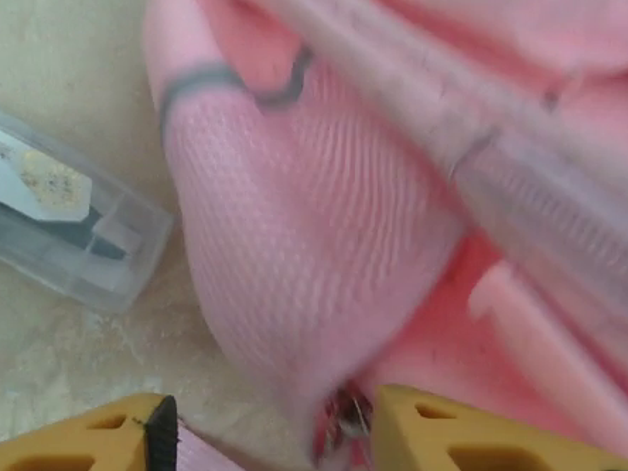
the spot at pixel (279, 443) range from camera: 21.0 centimetres
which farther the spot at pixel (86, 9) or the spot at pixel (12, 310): the spot at pixel (86, 9)
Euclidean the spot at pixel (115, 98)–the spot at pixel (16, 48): 4.3 centimetres
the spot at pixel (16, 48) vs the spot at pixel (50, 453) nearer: the spot at pixel (50, 453)
